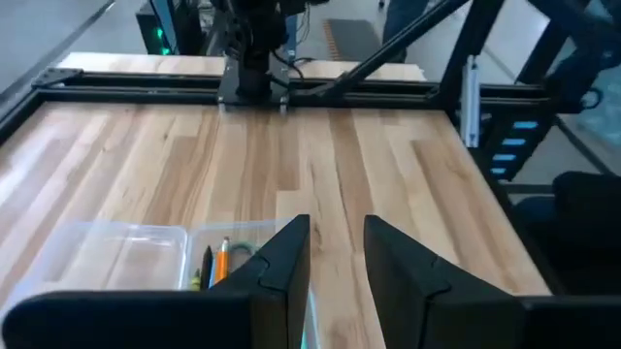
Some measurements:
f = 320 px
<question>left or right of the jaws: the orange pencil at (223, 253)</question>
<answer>Left.</answer>
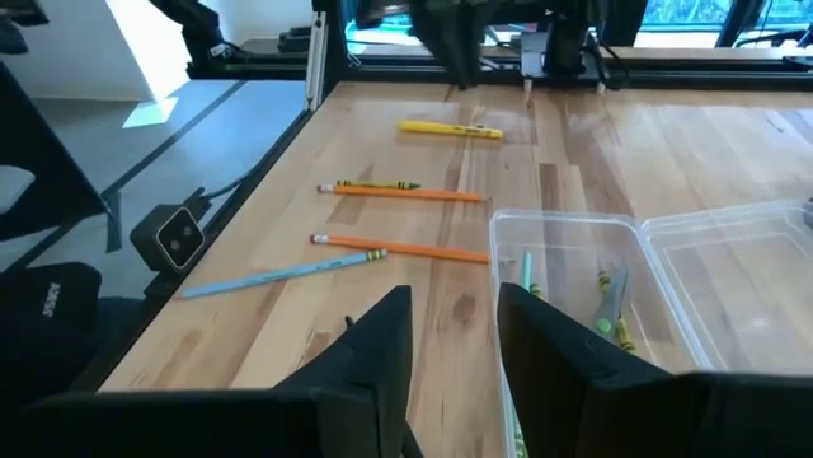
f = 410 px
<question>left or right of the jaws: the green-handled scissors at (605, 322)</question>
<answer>Right.</answer>
